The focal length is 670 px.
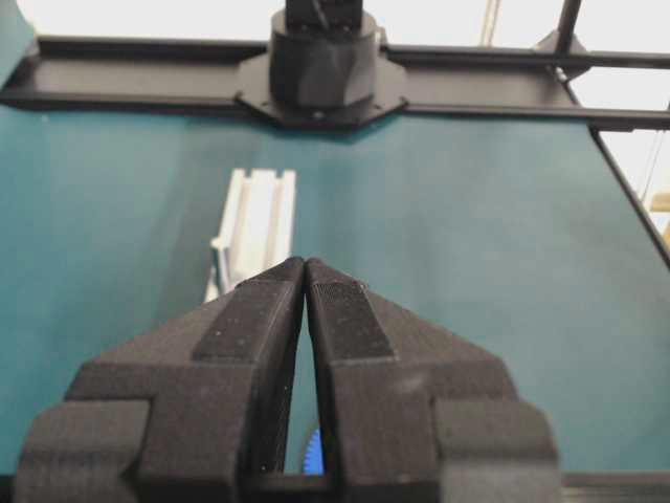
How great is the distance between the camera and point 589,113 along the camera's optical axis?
2.531 feet

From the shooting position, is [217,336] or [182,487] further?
[217,336]

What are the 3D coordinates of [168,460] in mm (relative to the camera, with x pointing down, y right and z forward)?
(24, -18, 76)

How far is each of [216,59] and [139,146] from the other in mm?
235

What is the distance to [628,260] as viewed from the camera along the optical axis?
1.845 ft

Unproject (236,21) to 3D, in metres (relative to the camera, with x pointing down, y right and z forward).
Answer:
(-0.415, -0.161, 1.227)

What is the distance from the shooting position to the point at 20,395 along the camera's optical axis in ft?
1.40

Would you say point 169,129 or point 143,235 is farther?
point 169,129

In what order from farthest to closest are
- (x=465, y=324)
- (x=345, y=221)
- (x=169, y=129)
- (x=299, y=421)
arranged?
(x=169, y=129) → (x=345, y=221) → (x=465, y=324) → (x=299, y=421)

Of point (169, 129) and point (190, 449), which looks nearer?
point (190, 449)

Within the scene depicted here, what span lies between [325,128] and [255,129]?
79mm

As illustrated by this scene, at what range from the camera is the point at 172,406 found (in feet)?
0.28

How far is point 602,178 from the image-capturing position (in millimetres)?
670

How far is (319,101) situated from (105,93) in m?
0.25

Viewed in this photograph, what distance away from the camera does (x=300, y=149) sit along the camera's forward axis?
69.7 centimetres

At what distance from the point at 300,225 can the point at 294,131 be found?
0.18 metres

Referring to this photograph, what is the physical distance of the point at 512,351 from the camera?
48.1cm

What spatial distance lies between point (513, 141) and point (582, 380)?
343 millimetres

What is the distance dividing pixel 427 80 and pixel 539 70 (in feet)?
0.52

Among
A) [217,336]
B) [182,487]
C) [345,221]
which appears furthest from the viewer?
[345,221]

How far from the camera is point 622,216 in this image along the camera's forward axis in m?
0.61

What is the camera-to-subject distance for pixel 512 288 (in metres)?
0.54

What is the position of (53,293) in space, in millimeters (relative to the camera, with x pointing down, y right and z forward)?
(36, -207, 511)
